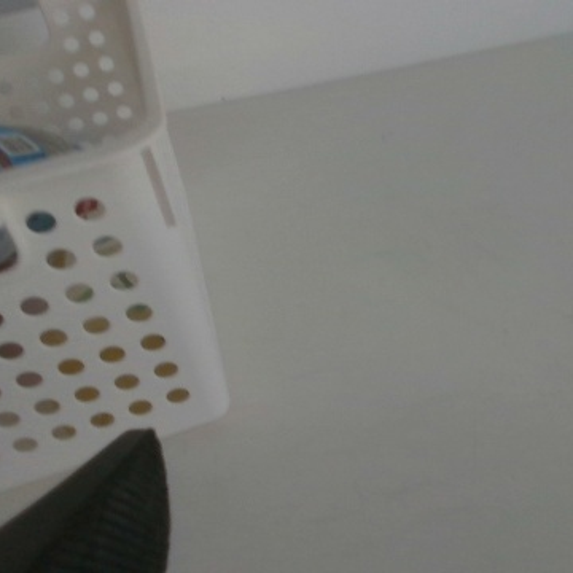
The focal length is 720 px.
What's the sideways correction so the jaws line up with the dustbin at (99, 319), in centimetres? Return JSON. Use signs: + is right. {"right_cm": -10}
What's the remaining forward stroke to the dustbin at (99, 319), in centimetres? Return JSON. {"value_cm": 13}
